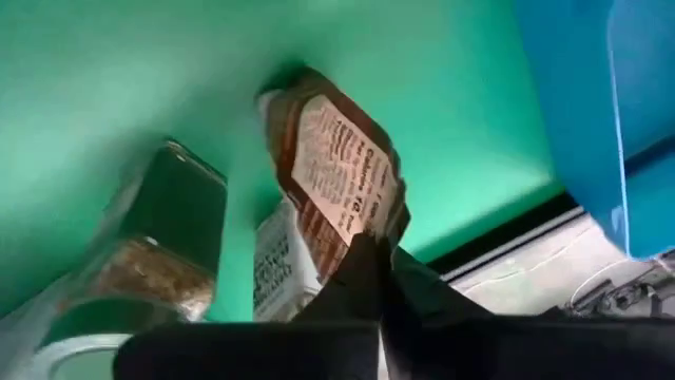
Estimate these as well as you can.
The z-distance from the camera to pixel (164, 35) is 5.7in.
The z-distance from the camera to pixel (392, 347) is 3.2in.
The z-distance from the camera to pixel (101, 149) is 6.7in.
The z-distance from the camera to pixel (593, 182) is 7.5in.
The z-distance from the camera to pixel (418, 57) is 6.9in.
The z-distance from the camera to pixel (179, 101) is 6.4in.
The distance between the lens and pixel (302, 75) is 6.5in.
